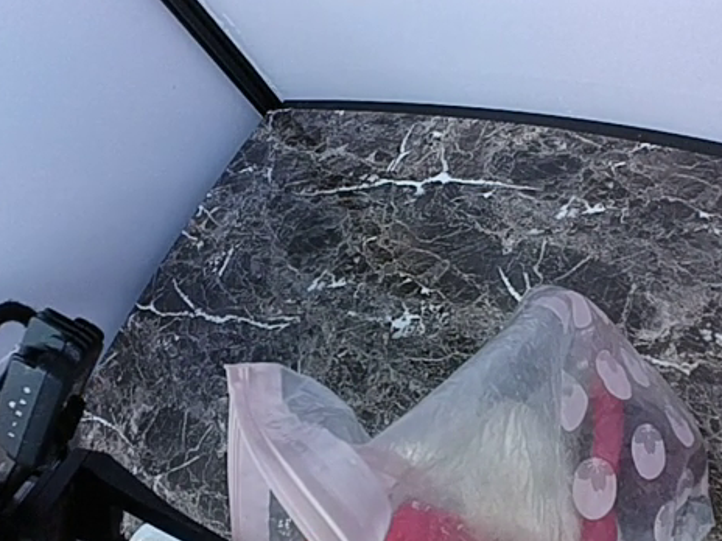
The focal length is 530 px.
### depth from camera for pixel <713, 143>
a: 83 cm
b: 42 cm
c: 164 cm
b

### If I'm looking through this camera, how far away is pixel <173, 154>?
a: 21 cm
b: 73 cm
c: 39 cm
d: 11 cm
b

### Please determine how far apart pixel <612, 142> and pixel <21, 136> are.
a: 67 cm
b: 33 cm
a

### Let me know the depth of pixel <151, 378>.
a: 35 cm
b: 58 cm
b

### What depth would a depth sensor at the camera report for pixel <612, 142>?
a: 168 cm
b: 45 cm
c: 23 cm
d: 87 cm
b

